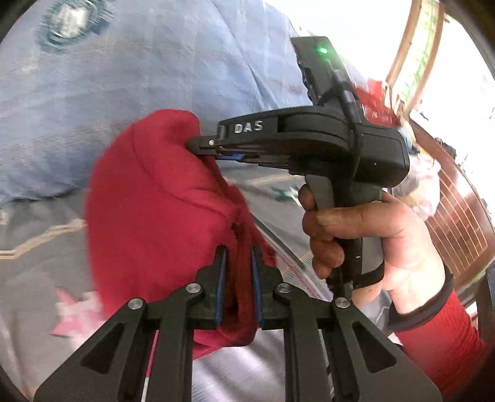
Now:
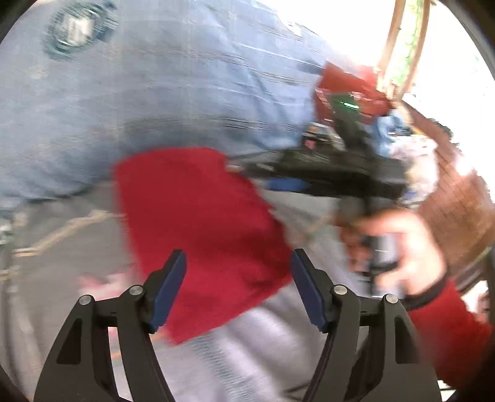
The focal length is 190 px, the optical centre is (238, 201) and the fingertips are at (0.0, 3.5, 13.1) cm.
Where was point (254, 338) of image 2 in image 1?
[231, 372]
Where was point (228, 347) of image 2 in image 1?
[202, 380]
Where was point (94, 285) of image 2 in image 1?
[68, 300]
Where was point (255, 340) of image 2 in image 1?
[231, 374]
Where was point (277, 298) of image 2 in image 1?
[262, 336]
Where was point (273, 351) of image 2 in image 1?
[251, 386]
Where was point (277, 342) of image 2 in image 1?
[254, 377]
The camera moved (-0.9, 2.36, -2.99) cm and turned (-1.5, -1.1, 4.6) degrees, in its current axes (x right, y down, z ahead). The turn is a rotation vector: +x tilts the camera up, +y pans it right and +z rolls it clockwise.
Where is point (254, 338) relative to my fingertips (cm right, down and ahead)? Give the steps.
In image 1: (231, 372)
Lens distortion: too large to triangulate
Depth ≈ 17.6 cm
Right of the camera ≈ 1.8 cm
Down from the camera ≈ 15.7 cm
From the fingertips = (right, down, depth) - fingertips = (1.8, 15.7, 17.6) - (0.0, 3.5, 13.1) = (1.8, 12.2, 4.5) cm
Between the fingers? no
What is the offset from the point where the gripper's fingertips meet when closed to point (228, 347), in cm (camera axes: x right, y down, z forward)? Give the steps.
In image 1: (202, 380)
Lens distortion: too large to triangulate
Depth ≈ 16.4 cm
Right of the camera ≈ -1.1 cm
Down from the camera ≈ 16.1 cm
From the fingertips = (right, down, depth) - fingertips = (-1.1, 16.1, 16.4) - (0.0, 3.5, 13.1) = (-1.1, 12.6, 3.3) cm
Between the fingers? no
